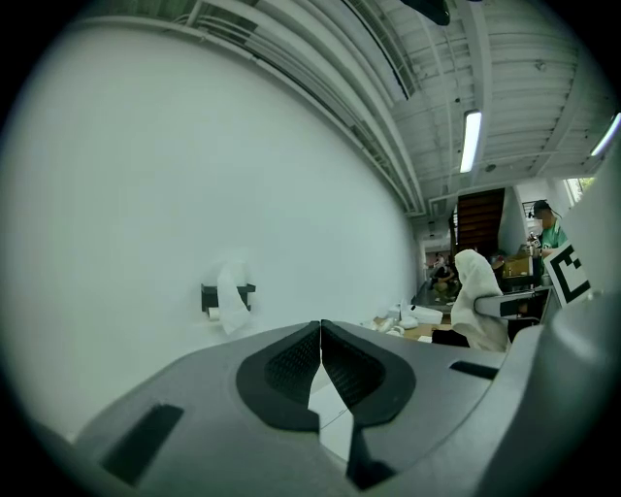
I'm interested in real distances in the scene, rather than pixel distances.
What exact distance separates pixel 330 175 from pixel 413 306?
2417 mm

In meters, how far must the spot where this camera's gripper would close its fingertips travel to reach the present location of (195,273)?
0.51

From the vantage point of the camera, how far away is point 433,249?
13.258ft

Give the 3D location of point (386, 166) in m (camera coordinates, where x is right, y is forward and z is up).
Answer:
(1.044, 1.826, 1.188)

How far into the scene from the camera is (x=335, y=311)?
3.023 feet

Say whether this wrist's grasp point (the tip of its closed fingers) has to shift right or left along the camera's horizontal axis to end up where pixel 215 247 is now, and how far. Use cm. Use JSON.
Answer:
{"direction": "left", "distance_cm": 36.0}

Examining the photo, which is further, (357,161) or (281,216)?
(357,161)

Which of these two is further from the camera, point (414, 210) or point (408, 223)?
point (408, 223)

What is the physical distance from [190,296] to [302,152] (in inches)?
37.73

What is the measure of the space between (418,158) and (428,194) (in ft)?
4.47

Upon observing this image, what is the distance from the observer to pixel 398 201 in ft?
9.34

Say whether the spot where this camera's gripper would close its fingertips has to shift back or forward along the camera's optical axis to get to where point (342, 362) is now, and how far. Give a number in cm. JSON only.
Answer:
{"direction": "back", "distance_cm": 3.2}

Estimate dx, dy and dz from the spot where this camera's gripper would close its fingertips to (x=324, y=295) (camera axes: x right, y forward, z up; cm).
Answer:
(5.6, 75.1, -22.8)

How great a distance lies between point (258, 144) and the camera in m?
0.62

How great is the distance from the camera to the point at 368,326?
0.99 m

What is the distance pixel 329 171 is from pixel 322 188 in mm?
210

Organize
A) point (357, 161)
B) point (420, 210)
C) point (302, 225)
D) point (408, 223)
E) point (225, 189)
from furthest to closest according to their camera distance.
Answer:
point (408, 223), point (420, 210), point (357, 161), point (302, 225), point (225, 189)

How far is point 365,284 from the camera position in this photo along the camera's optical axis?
4.151ft

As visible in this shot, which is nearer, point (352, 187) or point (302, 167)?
point (302, 167)

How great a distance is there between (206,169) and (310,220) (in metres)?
0.57

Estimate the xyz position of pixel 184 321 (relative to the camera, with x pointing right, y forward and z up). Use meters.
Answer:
(-0.425, 0.363, -0.241)

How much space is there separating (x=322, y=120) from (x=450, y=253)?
490.3cm

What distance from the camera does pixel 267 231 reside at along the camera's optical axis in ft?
2.08

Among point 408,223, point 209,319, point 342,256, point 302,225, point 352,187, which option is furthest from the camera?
point 408,223

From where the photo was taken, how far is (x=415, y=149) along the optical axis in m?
1.70

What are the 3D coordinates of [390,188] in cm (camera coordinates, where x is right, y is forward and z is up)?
(142.3, 244.2, 112.1)

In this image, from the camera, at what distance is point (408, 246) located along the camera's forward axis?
317.1cm
